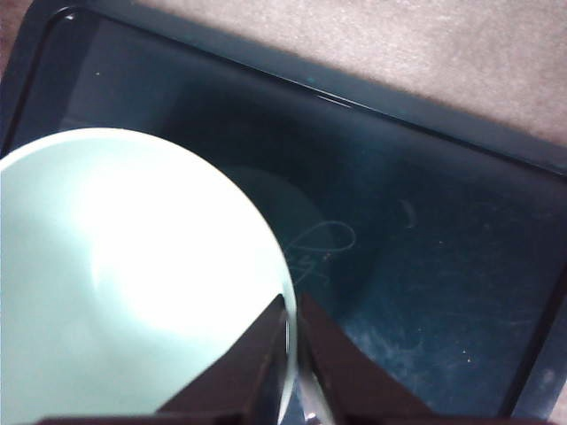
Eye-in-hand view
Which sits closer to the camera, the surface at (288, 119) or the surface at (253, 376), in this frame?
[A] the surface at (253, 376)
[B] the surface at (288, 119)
A
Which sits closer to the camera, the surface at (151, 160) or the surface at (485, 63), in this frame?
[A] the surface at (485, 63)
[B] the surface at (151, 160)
B
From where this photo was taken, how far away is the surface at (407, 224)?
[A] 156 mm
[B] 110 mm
A
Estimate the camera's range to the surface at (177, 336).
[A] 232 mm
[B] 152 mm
B
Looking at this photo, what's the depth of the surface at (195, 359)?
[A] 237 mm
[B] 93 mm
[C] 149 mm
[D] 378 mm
C
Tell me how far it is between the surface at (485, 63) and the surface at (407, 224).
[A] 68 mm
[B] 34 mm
A
